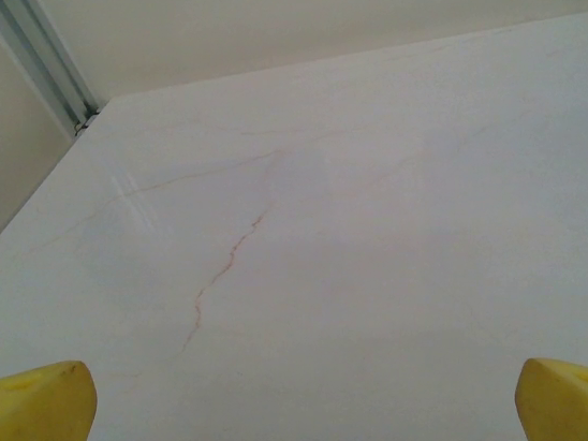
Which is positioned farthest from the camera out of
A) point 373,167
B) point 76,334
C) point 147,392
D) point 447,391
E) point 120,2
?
point 120,2

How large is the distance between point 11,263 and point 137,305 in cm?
12.7

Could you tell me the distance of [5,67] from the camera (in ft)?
1.40

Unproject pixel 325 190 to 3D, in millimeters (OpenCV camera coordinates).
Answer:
(21, -19, 275)

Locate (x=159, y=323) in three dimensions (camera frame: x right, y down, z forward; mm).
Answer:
(-72, 55, 225)

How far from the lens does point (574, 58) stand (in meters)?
0.32

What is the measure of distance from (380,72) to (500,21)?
135 mm

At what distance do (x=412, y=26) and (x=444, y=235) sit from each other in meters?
0.27

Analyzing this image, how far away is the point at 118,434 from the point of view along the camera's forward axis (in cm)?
18.5

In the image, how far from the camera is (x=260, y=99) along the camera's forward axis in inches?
15.54

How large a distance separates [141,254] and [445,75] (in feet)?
0.91

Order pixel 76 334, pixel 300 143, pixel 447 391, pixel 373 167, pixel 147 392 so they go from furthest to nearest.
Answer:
pixel 300 143, pixel 373 167, pixel 76 334, pixel 147 392, pixel 447 391

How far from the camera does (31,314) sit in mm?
253

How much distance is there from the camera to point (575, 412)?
74 mm

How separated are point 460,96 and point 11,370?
344 millimetres

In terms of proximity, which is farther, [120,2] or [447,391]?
[120,2]

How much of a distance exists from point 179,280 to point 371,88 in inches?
9.03

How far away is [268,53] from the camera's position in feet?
1.44

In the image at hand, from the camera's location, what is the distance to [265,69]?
447 millimetres

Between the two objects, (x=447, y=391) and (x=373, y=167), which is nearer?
(x=447, y=391)

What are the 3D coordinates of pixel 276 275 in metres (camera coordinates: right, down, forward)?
(-0.010, 0.030, 0.232)

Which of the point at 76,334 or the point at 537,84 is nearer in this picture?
the point at 76,334

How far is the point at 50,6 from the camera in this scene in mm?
430
